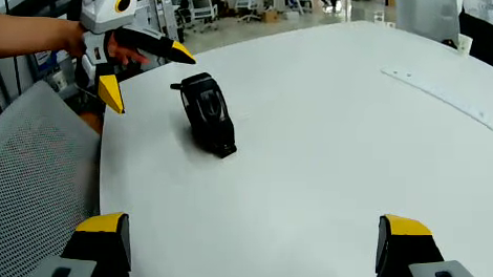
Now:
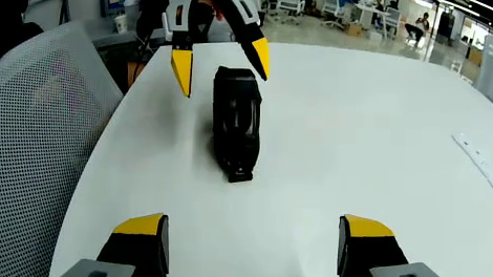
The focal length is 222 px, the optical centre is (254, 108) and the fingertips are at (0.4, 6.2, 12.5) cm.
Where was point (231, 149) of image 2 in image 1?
[214, 134]
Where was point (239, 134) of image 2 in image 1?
[216, 121]
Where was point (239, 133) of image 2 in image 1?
[216, 120]
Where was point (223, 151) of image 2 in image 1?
[209, 138]
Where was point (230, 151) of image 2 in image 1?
[214, 135]
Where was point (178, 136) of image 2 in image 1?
[165, 144]
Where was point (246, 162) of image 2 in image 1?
[228, 138]
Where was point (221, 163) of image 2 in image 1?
[209, 148]
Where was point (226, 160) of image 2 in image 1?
[213, 143]
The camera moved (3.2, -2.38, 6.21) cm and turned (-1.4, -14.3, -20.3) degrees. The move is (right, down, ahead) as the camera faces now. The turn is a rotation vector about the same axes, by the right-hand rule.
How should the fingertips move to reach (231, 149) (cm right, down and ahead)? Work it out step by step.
In image 1: (214, 134)
Lens distortion: small
Corrected for the turn = (214, 134) rotated by (1.4, 14.3, 20.3) degrees = (263, 123)
Shift in x = 263 - 231 = 32 px
Pixels from centre = 263 - 254 = 9 px
Depth = (focal length * move right - pixels from centre * move ahead) / shift = (222 * 3.2 - 9 * 6.21) / 32 = (710.4 - 55.89) / 32 = 654.51 / 32 = 20.5 cm
Right of the camera = (x - centre x) * depth / focal length = (231 - 254) * 20.5 / 222 = -2.1 cm
Down from the camera = (y - centre y) * depth / focal length = (149 - 108) * 20.5 / 222 = 3.8 cm
Offset = (right, down, depth) - fingertips = (-2.1, 3.8, 20.5) - (0.4, 6.2, 12.5) = (-2.5, -2.4, 8.0) cm
Is that point where the fingertips would close? no
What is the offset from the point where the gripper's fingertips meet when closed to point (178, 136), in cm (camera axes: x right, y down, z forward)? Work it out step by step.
In image 1: (165, 144)
Lens distortion: too large to triangulate
Depth: about 26.2 cm
Right of the camera: about -9.3 cm
Down from the camera: about 3.5 cm
Offset = (right, down, depth) - fingertips = (-9.3, 3.5, 26.2) - (0.4, 6.2, 12.5) = (-9.7, -2.7, 13.7) cm
Is that point where the fingertips would close? no
